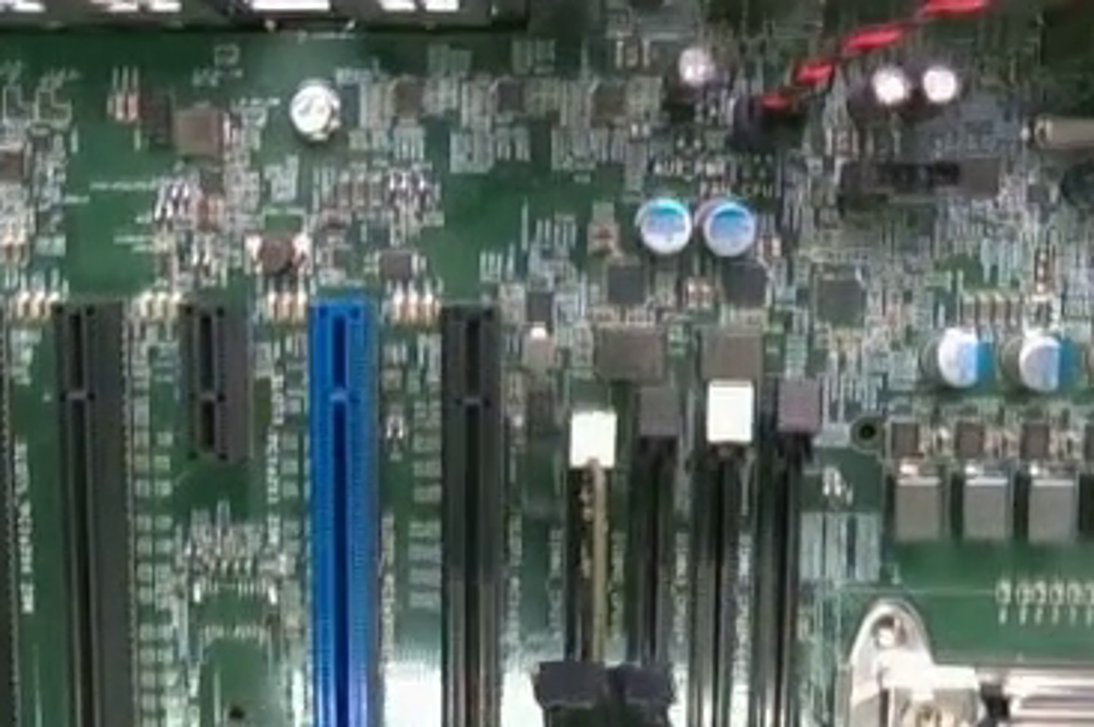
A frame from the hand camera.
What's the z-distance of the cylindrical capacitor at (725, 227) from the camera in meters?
0.179
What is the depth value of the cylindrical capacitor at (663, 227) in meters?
0.180
